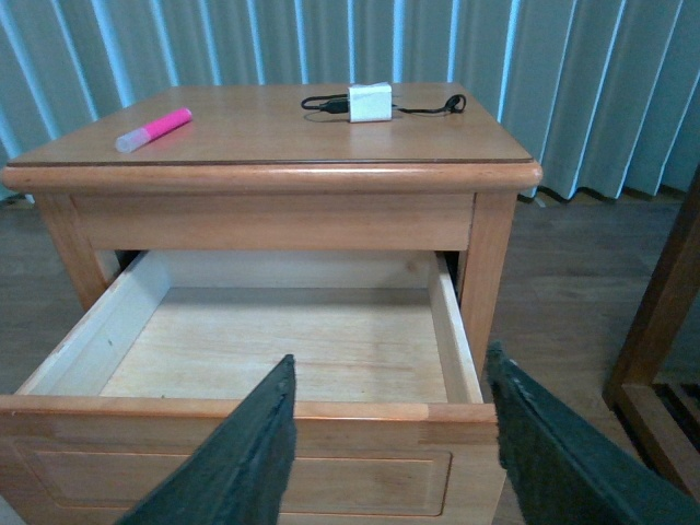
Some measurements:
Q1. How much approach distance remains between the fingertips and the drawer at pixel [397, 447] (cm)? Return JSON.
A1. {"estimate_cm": 10.1}

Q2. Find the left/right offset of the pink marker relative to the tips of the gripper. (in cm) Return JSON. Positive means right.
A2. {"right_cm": -21.3}

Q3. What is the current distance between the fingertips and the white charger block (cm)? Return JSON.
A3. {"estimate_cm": 43.2}

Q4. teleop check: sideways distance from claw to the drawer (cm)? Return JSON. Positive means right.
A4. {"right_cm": 2.1}

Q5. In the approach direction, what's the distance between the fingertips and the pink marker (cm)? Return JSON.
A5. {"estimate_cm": 33.7}

